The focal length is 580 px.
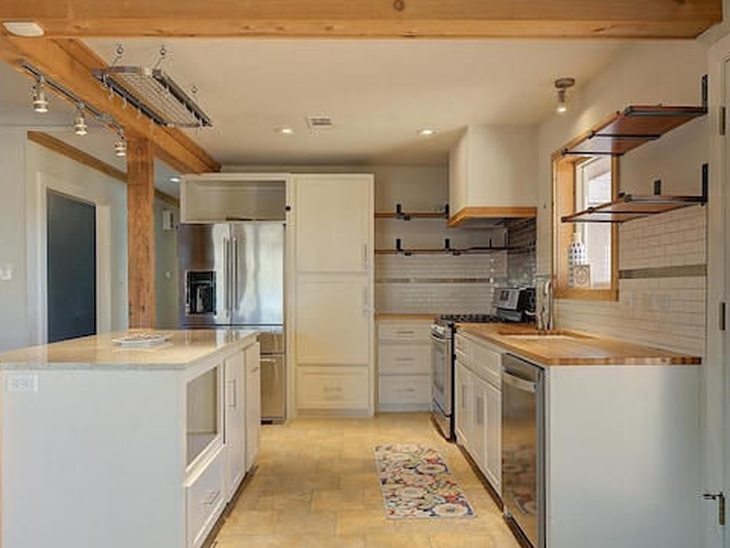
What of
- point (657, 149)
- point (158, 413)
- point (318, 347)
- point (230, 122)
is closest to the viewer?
point (158, 413)

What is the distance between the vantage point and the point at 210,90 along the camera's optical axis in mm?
3673

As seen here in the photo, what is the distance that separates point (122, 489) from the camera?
7.35 feet

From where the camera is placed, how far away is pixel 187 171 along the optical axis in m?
5.27

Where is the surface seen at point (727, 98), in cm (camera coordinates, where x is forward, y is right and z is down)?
(216, 136, -66)

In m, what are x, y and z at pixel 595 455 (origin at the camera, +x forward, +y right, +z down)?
(2.27, 0.92, 0.72)

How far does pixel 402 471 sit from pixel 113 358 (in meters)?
1.99

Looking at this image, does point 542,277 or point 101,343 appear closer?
point 101,343

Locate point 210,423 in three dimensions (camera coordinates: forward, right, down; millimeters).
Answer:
(2914, -770, 750)

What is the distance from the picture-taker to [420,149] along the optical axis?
519 centimetres

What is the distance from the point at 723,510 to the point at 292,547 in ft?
5.81

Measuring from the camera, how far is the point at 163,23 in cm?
231

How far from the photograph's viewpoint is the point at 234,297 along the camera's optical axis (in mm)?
5106

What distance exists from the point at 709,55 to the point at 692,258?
0.79 meters

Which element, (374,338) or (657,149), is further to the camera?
(374,338)

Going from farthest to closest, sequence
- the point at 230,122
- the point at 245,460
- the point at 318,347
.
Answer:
the point at 318,347
the point at 230,122
the point at 245,460

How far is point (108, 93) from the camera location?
3380mm

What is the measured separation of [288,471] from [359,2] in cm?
272

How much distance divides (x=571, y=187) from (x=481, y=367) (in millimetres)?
1447

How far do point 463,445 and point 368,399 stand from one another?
1387 millimetres

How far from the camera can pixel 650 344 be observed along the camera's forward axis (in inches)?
105

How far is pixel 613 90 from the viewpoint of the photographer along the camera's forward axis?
313cm

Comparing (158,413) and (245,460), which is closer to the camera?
(158,413)
